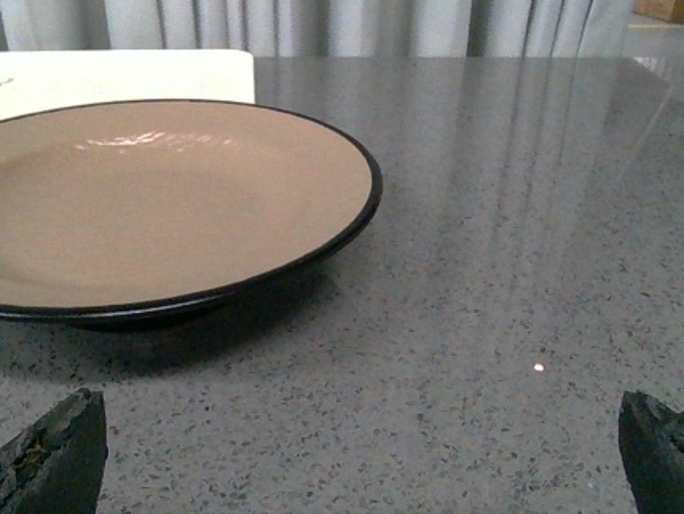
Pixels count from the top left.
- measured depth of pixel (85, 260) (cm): 28.3
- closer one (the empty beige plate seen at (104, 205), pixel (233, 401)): pixel (233, 401)
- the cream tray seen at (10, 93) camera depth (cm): 55.0
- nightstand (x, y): No nightstand in view.
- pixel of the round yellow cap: Not found.
